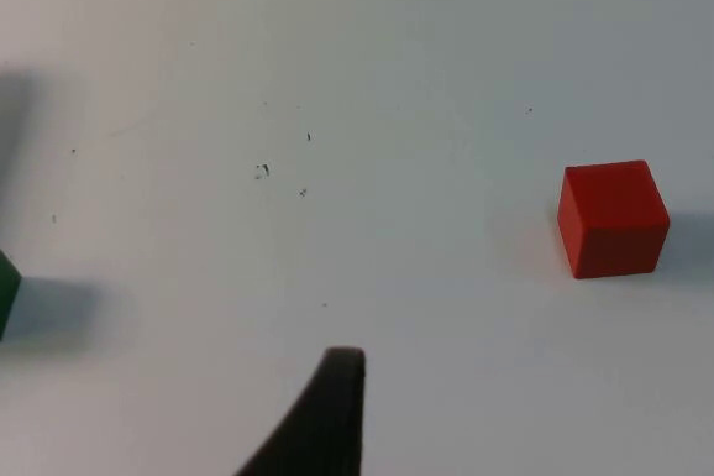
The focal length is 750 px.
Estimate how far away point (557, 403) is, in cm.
41.5
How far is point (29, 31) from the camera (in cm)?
67.2
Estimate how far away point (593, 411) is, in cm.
41.1
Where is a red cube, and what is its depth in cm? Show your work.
Pixel: (612, 218)
Edges: (609, 164), (618, 274)
Apparent span = √((618 − 609)² + (274 − 164)²) = 110 px
Real span ≈ 6.8 cm
Depth = focal length × real span ÷ apparent span = 750 × 6.8 ÷ 110 = 46.4 cm
